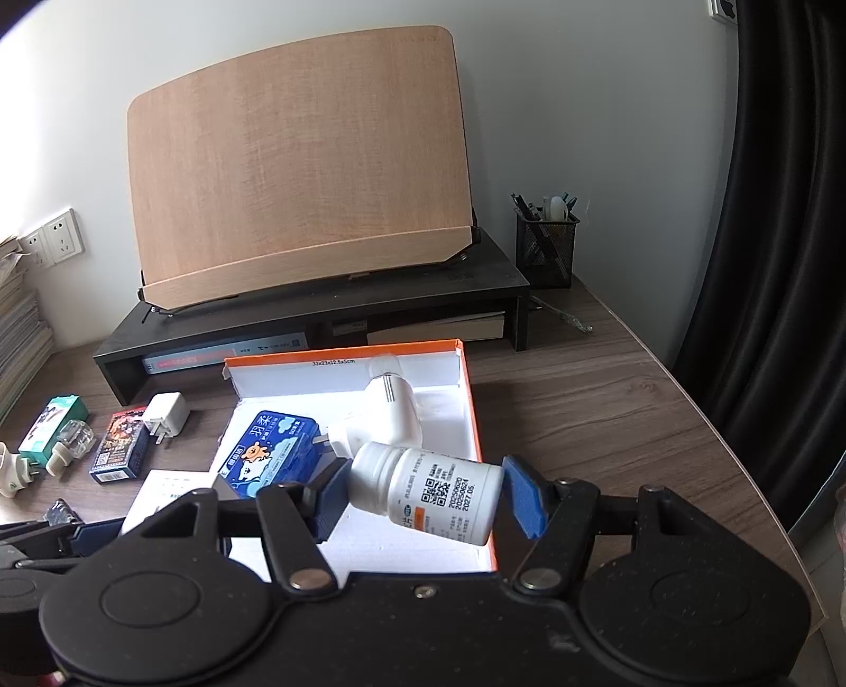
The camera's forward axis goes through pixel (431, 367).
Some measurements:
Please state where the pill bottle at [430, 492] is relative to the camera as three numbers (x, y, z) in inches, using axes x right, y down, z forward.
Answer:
0.0, 1.5, 4.8
